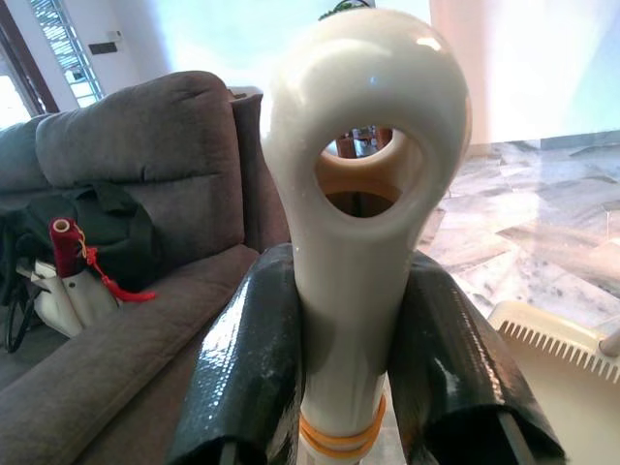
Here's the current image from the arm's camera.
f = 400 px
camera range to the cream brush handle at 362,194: 7 cm
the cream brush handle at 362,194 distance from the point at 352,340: 3 cm
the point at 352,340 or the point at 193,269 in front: the point at 352,340
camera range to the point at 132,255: 82 cm
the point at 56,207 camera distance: 86 cm
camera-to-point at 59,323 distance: 87 cm
